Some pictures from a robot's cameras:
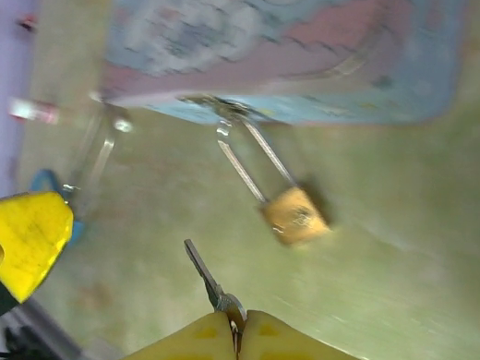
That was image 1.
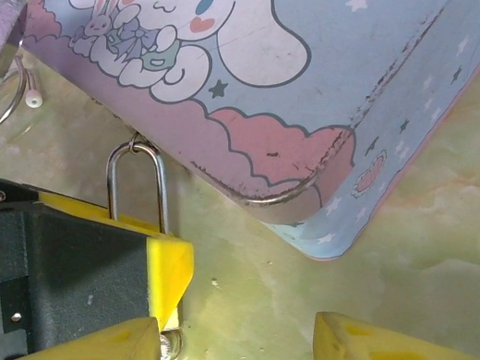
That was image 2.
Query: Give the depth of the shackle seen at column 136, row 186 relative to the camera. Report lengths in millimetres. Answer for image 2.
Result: I'd say 199mm.
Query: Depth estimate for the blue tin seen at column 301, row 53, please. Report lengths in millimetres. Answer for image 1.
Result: Somewhere near 111mm.
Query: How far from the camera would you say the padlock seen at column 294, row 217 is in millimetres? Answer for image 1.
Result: The depth is 178mm.
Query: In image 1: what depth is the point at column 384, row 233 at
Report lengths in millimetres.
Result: 161mm.
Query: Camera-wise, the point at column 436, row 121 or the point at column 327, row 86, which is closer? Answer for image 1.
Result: It looks like the point at column 327, row 86 is nearer.
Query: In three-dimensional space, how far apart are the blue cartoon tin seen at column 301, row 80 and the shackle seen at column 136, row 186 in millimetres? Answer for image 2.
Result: That's roughly 133mm.
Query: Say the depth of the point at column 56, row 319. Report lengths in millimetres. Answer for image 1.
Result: Depth: 418mm.
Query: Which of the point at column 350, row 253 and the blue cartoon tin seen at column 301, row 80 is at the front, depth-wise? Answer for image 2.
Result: Closer: the blue cartoon tin seen at column 301, row 80
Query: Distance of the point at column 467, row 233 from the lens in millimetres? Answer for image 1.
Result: I'd estimate 139mm.
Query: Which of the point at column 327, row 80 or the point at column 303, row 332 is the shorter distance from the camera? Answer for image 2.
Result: The point at column 327, row 80 is nearer.
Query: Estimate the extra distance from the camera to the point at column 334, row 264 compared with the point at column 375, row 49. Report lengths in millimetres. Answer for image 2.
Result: Estimated 55mm.
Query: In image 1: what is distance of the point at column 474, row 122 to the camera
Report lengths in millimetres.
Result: Depth: 142mm.
